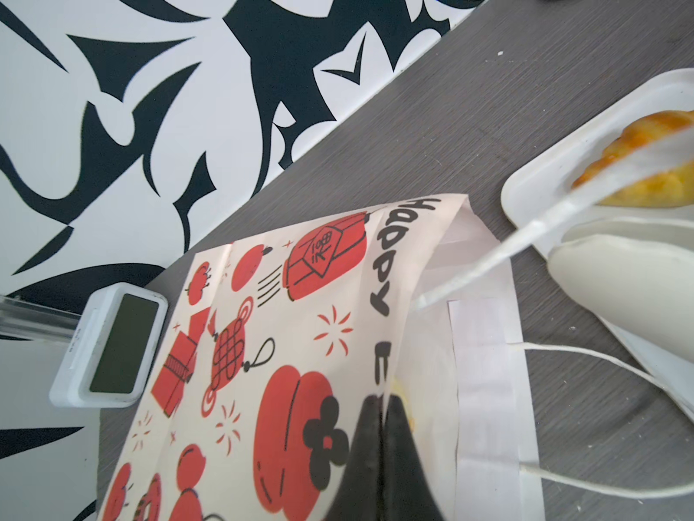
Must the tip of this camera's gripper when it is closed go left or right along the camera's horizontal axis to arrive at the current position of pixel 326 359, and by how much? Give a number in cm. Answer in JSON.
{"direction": "left", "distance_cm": 1.8}

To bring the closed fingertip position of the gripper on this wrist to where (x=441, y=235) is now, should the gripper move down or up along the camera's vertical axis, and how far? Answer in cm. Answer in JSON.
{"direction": "up", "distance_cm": 5.7}

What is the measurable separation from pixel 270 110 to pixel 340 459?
0.450 meters

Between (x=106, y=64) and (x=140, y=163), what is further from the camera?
(x=140, y=163)

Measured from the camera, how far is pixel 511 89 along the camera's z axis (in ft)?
1.091

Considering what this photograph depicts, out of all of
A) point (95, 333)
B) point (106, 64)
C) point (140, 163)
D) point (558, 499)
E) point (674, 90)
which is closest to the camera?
point (558, 499)

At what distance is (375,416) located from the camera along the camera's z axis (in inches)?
3.28

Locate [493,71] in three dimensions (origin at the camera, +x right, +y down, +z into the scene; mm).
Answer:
(195, -234, 356)

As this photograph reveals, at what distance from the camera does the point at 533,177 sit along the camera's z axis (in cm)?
27.5

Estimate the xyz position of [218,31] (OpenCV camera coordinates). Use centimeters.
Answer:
(-15.4, -26.0, 36.2)

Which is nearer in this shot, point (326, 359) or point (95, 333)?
point (326, 359)

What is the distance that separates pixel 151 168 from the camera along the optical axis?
1.422ft

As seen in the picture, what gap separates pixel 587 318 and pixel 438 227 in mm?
195

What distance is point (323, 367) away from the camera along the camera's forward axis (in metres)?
0.121

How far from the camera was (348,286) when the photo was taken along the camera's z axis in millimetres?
130

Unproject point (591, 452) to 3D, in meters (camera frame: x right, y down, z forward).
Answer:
(0.171, 0.125, 0.188)

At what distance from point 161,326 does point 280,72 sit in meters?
0.374

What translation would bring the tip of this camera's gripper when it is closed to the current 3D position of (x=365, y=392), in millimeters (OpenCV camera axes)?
(-4, -6, 3)

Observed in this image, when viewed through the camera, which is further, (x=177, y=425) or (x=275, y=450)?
(x=177, y=425)

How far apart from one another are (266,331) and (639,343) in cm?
26.0

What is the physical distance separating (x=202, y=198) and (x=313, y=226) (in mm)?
379

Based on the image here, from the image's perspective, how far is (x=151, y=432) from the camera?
0.767ft

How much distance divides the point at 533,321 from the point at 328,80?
0.417 meters

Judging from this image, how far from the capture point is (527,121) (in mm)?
304

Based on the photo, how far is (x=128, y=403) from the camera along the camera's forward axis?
0.400m

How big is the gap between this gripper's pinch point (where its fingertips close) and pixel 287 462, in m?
0.047

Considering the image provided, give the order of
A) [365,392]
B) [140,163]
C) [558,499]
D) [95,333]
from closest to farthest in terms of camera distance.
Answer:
[365,392] → [558,499] → [95,333] → [140,163]
